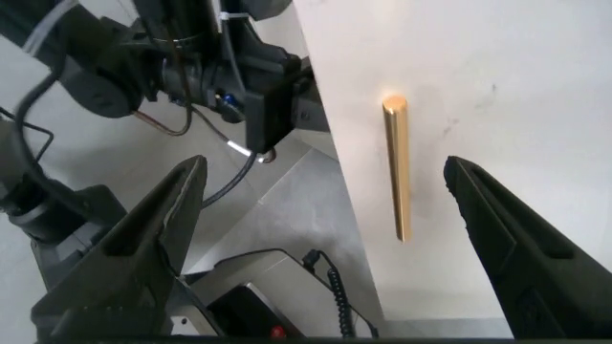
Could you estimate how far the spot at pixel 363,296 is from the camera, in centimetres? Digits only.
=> 76.0
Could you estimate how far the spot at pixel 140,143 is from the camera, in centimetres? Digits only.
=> 68.5
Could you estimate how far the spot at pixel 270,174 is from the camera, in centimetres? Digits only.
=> 101.2
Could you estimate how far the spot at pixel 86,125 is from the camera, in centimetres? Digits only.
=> 60.1
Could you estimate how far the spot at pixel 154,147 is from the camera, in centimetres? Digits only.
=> 71.1
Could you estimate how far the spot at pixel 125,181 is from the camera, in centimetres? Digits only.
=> 70.4
